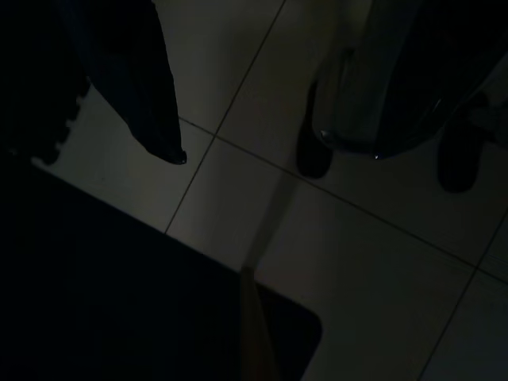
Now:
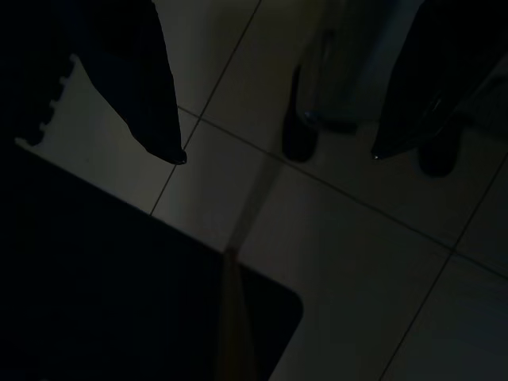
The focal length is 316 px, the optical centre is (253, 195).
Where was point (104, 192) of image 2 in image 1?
[118, 211]
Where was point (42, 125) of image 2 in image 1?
[58, 144]
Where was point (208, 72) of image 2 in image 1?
[223, 90]
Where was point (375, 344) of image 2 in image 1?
[398, 367]
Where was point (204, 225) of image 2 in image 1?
[219, 243]
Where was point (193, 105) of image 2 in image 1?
[208, 122]
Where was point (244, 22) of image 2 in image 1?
[258, 41]
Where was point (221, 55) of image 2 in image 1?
[236, 74]
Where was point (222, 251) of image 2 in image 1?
[239, 270]
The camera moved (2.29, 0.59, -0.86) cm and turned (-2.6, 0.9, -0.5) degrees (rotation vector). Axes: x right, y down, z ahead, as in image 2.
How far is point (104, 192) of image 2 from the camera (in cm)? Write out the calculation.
Match in image 1: (118, 211)
Lens distortion: small
Without the rotation = (118, 211) rotated by (2.6, -0.9, 0.5) degrees = (112, 196)
Parallax in x = 112 - 104 = 8 px, too small to triangulate
Depth by eye ≈ 67.0 cm
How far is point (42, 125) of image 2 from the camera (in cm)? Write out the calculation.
Match in image 1: (58, 144)
Lens distortion: small
Without the rotation = (58, 144) rotated by (2.6, -0.9, 0.5) degrees = (50, 127)
Parallax in x = 50 - 42 = 8 px, too small to triangulate
Depth by eye ≈ 67.3 cm
